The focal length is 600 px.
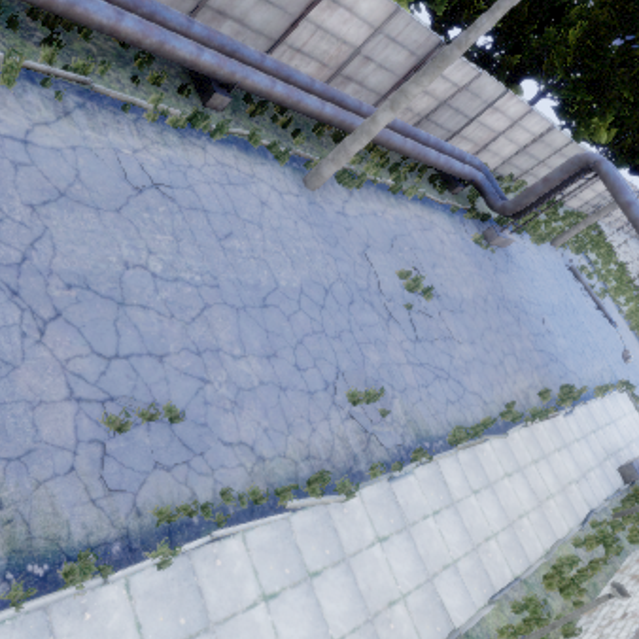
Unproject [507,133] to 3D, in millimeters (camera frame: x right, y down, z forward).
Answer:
(9044, -8983, 28726)

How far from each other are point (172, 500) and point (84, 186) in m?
5.65

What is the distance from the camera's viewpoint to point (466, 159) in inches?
981

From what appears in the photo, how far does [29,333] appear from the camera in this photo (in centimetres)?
845

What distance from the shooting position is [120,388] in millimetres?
9026

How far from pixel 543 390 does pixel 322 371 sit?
10.6 metres

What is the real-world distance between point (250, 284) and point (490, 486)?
7.88 metres

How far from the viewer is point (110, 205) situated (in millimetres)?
10814

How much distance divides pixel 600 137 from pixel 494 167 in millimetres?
12505

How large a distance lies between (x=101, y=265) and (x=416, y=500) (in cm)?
774

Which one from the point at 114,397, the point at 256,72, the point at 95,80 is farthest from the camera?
the point at 256,72

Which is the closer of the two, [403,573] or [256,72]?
[403,573]

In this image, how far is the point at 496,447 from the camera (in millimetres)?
16324

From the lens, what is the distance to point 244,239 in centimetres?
1315

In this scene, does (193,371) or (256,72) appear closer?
(193,371)

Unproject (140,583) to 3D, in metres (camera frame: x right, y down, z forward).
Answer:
(-2.26, 3.33, 7.80)

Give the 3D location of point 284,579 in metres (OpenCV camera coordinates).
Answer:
(-0.53, 3.95, 9.36)

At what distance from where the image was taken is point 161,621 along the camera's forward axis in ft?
25.4

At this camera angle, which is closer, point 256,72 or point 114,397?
point 114,397

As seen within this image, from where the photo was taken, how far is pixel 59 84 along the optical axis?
11508 millimetres

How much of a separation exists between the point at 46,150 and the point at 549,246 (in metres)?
27.5

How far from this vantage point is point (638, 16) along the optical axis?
27443 mm

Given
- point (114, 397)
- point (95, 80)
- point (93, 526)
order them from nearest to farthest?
point (93, 526)
point (114, 397)
point (95, 80)
